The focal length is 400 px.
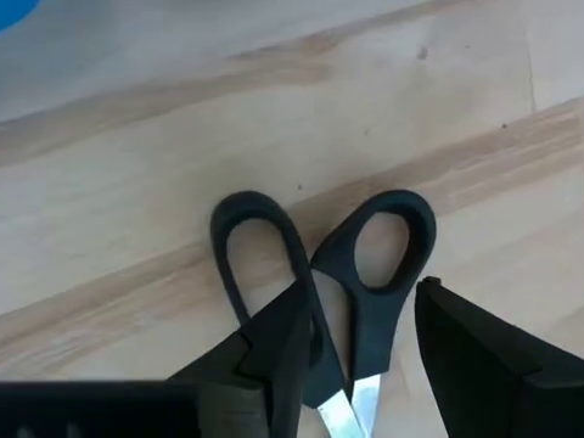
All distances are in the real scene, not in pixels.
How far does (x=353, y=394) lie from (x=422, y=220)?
2.32 inches

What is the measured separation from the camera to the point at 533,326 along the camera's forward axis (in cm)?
13.8

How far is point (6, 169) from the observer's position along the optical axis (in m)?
0.091

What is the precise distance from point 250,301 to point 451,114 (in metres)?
0.079

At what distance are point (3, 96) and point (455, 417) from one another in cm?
11.7

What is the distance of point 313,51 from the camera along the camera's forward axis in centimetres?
10.0

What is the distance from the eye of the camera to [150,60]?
9.3 centimetres

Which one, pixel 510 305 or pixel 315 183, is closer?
pixel 315 183

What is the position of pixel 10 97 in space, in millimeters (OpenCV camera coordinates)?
(-60, -26, 89)

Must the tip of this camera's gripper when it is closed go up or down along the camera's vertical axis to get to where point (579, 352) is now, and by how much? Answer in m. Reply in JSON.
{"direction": "down", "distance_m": 0.033}

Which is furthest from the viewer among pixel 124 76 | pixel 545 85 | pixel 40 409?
pixel 545 85

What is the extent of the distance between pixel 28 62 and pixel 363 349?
0.365 ft

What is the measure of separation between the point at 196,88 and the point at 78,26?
2.7 centimetres

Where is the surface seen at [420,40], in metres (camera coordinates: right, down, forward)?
(0.035, -0.049, 0.106)

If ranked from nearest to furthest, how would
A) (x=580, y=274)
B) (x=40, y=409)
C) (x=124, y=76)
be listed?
(x=40, y=409), (x=124, y=76), (x=580, y=274)

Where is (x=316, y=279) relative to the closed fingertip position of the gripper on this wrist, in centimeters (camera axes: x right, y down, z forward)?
(-1.1, -0.3, 0.6)

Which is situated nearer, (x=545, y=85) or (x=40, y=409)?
(x=40, y=409)

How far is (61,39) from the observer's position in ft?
0.290

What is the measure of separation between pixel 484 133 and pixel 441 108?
0.017 meters

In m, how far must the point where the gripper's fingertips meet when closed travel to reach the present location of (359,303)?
0.007

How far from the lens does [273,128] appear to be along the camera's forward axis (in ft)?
0.335

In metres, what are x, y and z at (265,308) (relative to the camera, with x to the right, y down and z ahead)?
(-0.006, 0.020, 0.087)

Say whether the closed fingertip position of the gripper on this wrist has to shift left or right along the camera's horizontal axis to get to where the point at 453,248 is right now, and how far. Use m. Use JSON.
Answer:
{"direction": "right", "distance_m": 0.033}

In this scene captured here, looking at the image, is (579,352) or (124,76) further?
(579,352)

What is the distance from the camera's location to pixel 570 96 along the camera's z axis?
120 mm

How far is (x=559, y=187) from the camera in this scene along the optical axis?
0.417 ft

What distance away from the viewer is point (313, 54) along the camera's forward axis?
100mm
